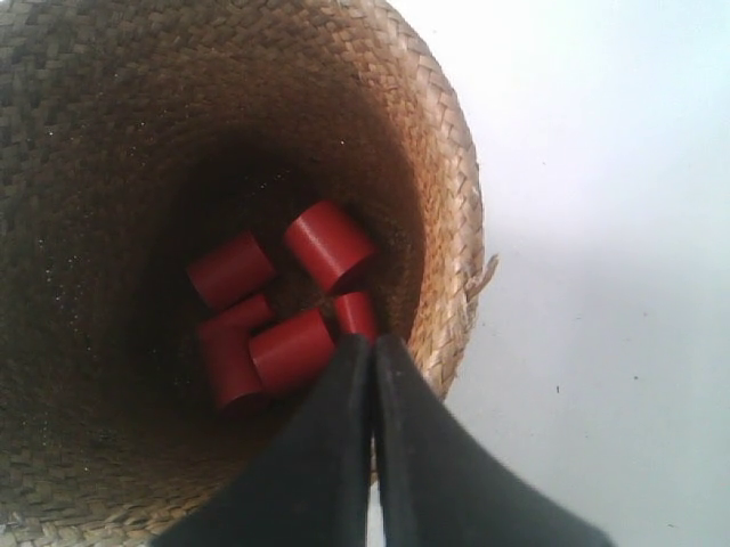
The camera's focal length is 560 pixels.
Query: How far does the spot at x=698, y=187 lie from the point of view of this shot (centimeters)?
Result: 43.8
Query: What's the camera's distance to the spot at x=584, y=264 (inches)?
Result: 16.6
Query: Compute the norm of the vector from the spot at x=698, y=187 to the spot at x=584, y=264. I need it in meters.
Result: 0.112
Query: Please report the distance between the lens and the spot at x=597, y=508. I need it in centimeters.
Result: 37.5
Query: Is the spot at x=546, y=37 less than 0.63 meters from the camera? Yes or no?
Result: Yes
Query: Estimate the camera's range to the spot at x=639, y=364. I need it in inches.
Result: 15.7
